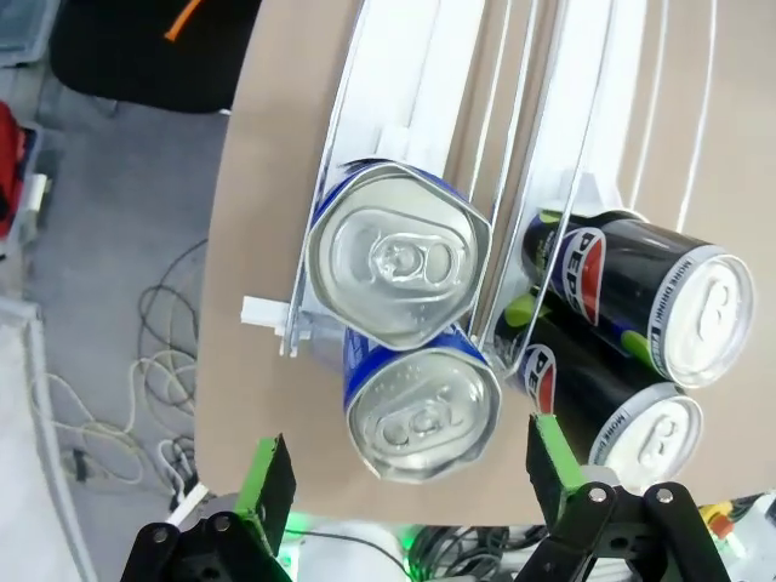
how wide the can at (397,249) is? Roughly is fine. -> It's about 5 cm across.
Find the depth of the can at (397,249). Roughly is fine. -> Maybe 12 cm.
